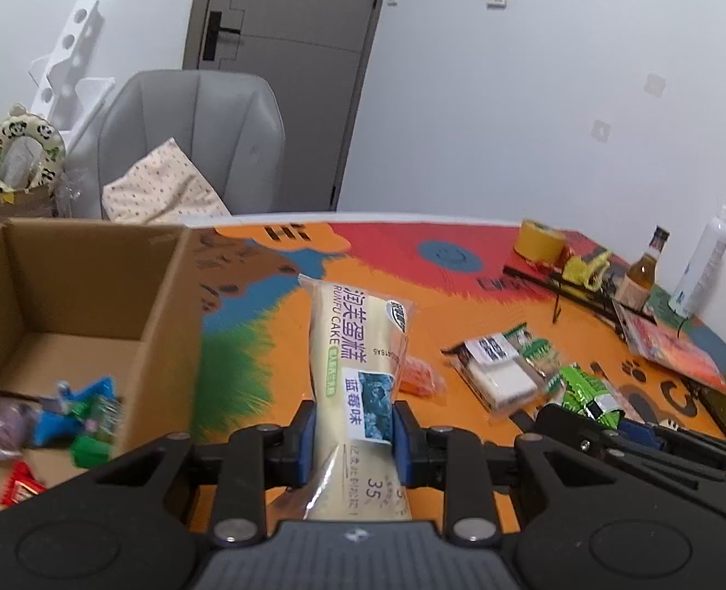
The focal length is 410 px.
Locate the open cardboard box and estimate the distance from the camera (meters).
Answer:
[162, 342], 0.169 meters

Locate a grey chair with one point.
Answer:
[184,139]

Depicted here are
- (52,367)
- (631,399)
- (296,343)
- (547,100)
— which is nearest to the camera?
(52,367)

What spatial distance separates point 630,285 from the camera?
53.6 centimetres

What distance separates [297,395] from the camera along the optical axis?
11.32 inches

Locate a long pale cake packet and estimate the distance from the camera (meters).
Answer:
(360, 353), 0.152 meters

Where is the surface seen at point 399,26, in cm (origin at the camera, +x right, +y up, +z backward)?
(16.7, 121.7, -155.8)

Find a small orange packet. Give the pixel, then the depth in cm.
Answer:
[417, 377], 30.5 cm

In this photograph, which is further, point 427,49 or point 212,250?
point 427,49

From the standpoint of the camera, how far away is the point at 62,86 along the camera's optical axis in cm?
117.3

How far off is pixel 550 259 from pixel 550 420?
1.598 ft

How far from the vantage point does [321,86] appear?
1818 millimetres

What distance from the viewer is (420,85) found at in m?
1.495

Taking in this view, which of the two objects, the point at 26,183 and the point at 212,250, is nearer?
the point at 212,250

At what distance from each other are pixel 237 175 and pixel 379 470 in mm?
978

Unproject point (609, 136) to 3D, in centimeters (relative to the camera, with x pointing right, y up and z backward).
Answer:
(62.0, 40.6, -84.1)

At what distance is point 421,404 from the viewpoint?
305mm

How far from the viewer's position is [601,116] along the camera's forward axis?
847mm

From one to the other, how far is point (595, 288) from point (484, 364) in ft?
1.142

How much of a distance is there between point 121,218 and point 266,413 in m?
0.768

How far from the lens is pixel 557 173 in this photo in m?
1.006
